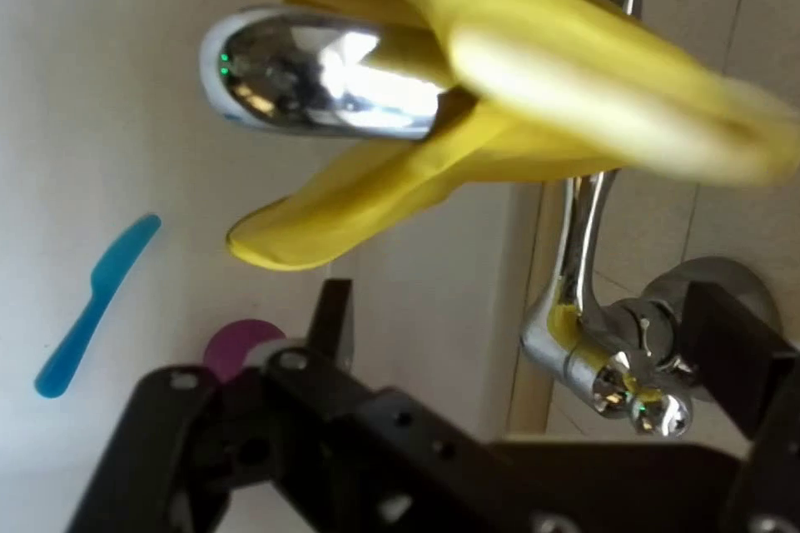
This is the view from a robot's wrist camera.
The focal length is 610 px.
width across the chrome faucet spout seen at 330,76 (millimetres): 27
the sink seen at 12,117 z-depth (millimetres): 440
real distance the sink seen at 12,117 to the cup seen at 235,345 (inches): 9.3
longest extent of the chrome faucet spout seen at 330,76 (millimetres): 56
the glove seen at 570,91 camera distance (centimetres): 13.2
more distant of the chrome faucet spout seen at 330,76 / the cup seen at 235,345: cup
